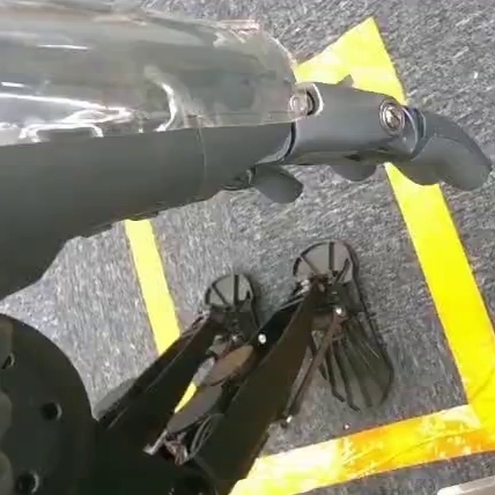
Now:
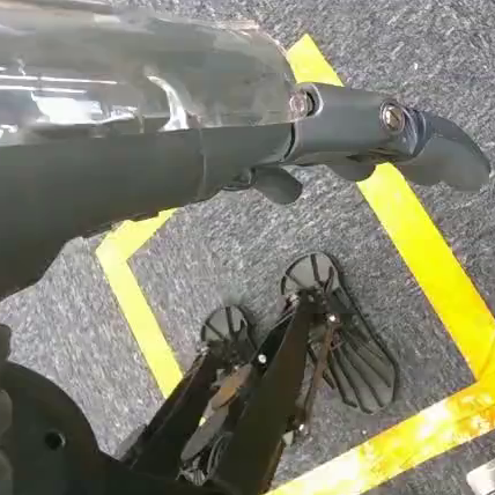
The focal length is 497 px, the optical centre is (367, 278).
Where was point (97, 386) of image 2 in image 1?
[94, 323]
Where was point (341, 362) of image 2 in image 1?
[338, 355]
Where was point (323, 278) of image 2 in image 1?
[337, 268]
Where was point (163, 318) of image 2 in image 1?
[171, 271]
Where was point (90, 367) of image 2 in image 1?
[91, 302]
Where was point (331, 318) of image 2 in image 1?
[337, 311]
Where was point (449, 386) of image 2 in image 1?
[440, 402]
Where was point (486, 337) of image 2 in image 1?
[487, 362]
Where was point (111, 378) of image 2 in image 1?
[109, 318]
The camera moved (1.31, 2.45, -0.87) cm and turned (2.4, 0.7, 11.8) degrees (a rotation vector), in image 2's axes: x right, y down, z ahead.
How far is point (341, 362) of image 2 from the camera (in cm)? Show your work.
In image 1: (338, 355)
Lens distortion: small
Corrected for the turn = (338, 355) rotated by (-2.4, -0.7, -11.8) degrees = (350, 381)
Shift in y = 381 - 362 = 19 px
Pixels from centre = 381 - 278 = 103 px
Depth = (focal length * move down - pixels from centre * move ahead) / shift = (497 * 2.45 - 103 * (-0.87)) / 19 = (1217.65 - (-89.61)) / 19 = 1307.26 / 19 = 68.8 cm
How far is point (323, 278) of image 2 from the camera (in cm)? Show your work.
In image 1: (337, 268)
Lens distortion: small
Corrected for the turn = (337, 268) rotated by (-2.4, -0.7, -11.8) degrees = (332, 296)
Shift in y = 296 - 278 = 18 px
Pixels from centre = 296 - 278 = 18 px
Depth = (focal length * move down - pixels from centre * move ahead) / shift = (497 * 2.45 - 18 * (-0.87)) / 18 = (1217.65 - (-15.66)) / 18 = 1233.31 / 18 = 68.5 cm
